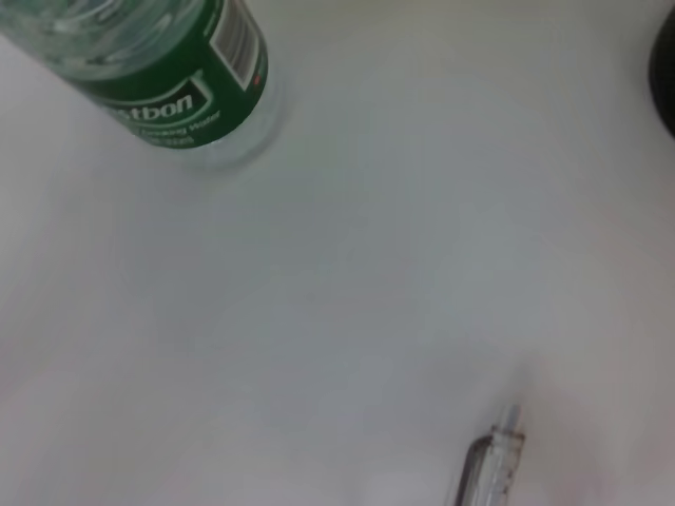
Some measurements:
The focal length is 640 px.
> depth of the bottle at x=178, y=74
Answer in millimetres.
178 millimetres
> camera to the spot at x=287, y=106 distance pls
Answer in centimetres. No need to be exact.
25 centimetres
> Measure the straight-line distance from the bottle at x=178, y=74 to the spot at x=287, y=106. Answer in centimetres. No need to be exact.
8 centimetres
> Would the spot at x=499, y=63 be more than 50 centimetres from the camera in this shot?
No
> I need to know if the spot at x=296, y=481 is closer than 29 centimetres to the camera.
Yes
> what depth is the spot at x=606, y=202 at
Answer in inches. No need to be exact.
9 inches
